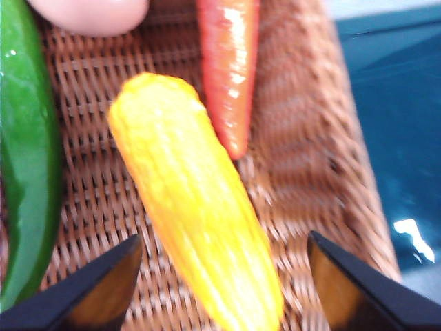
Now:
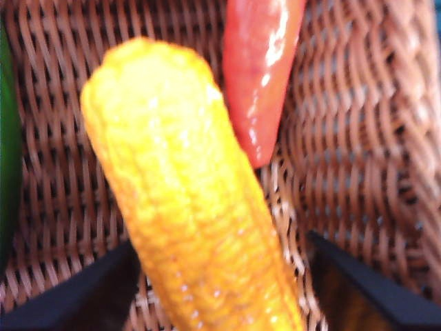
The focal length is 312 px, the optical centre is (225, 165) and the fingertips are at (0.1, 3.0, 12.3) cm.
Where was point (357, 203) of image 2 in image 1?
[306, 177]
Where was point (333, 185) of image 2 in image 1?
[291, 168]
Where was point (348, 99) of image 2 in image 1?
[292, 104]
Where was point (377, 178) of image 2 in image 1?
[317, 158]
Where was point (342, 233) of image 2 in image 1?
[300, 202]
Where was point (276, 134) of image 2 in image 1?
[248, 135]
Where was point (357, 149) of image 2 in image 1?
[302, 139]
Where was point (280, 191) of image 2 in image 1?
[256, 178]
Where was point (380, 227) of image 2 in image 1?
[323, 193]
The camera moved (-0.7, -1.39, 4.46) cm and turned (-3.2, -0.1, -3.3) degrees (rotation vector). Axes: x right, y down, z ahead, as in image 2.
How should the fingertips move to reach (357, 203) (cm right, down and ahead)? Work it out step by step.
Same point in image 1: (306, 177)
Lens distortion: small
With the camera's turn undone = (306, 177) rotated by (3.2, 0.1, 3.3) degrees = (306, 164)
Parallax in x = 306 - 357 = -51 px
Pixels from centre = 306 - 225 = 81 px
Depth = (focal length * move right - pixels from centre * move ahead) / parallax = (312 * (-0.7) - 81 * 4.46) / (-51) = (-218.4 - 361.26) / (-51) = -579.66 / (-51) = 11.4 cm
Right of the camera = (x - centre x) * depth / focal length = (357 - 225) * 11.4 / 312 = 4.8 cm
Down from the camera = (y - centre y) * depth / focal length = (203 - 165) * 11.4 / 312 = 1.4 cm
From the fingertips = (right, down, depth) - fingertips = (4.8, 1.4, 11.4) - (0.1, 3.0, 12.3) = (4.7, -1.6, -0.9) cm
Is that point where the fingertips would close? maybe
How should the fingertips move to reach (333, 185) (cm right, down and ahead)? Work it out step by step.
Same point in image 1: (291, 168)
Lens distortion: small
With the camera's turn undone = (291, 168) rotated by (3.2, 0.1, 3.3) degrees = (292, 154)
Parallax in x = 292 - 333 = -41 px
Pixels from centre = 292 - 225 = 67 px
Depth = (focal length * move right - pixels from centre * move ahead) / parallax = (312 * (-0.7) - 67 * 4.46) / (-41) = (-218.4 - 298.82) / (-41) = -517.22 / (-41) = 12.6 cm
Right of the camera = (x - centre x) * depth / focal length = (333 - 225) * 12.6 / 312 = 4.4 cm
Down from the camera = (y - centre y) * depth / focal length = (185 - 165) * 12.6 / 312 = 0.8 cm
From the fingertips = (right, down, depth) - fingertips = (4.4, 0.8, 12.6) - (0.1, 3.0, 12.3) = (4.3, -2.2, 0.3) cm
Is that point where the fingertips would close? no
